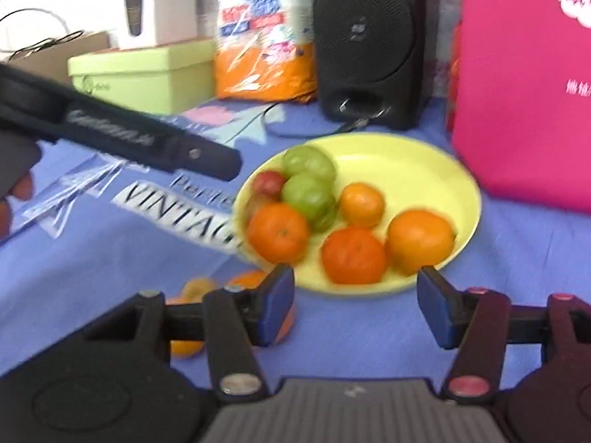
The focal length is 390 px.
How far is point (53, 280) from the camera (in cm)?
22.9
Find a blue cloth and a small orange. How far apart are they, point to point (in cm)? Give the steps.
Blue cloth: at (584, 260), depth ≈ 24.1 cm
Small orange: at (360, 203), depth ≈ 27.0 cm
Difference across the image ≈ 16.7 cm
Depth difference = 27.0 - 24.1 = 2.9 cm
Distance = sqrt(difference across the image^2 + depth difference^2) = sqrt(16.7^2 + 2.9^2) = 16.9 cm
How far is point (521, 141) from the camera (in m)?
0.285
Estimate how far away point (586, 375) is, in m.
0.052
